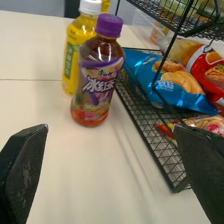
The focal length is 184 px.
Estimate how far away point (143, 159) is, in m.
0.258
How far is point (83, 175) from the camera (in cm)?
22.3
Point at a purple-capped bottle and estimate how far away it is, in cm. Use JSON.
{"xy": [97, 70], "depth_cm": 21.8}
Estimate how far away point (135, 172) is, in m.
0.241
